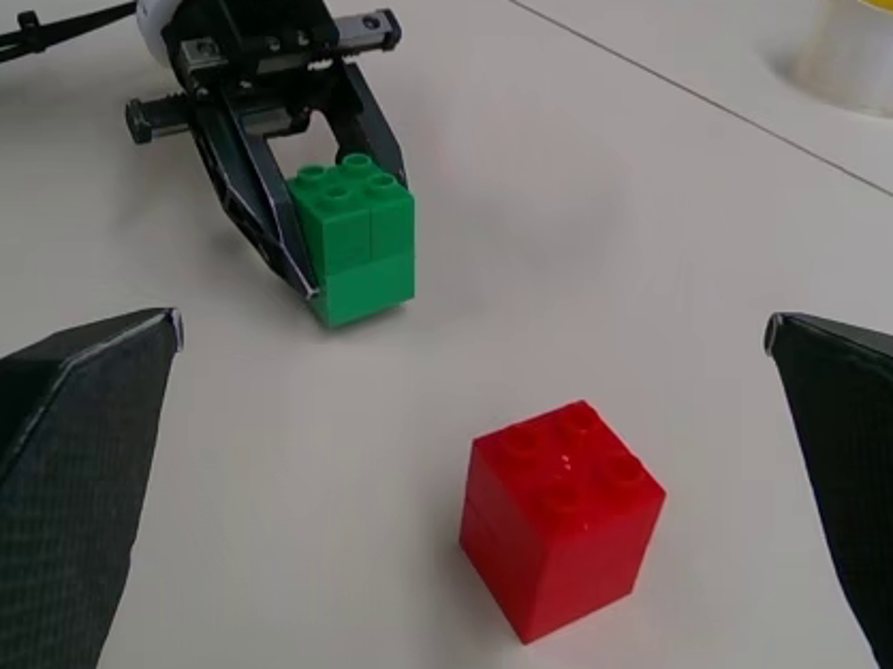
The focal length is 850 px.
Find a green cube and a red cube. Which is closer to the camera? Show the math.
Green cube: at (355, 240), depth ≈ 25.0 cm
Red cube: at (560, 516), depth ≈ 16.8 cm
Comparison: 16.8 < 25.0
Answer: red cube
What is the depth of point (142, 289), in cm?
28.2
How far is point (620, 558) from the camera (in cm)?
18.3
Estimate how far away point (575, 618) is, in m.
0.191
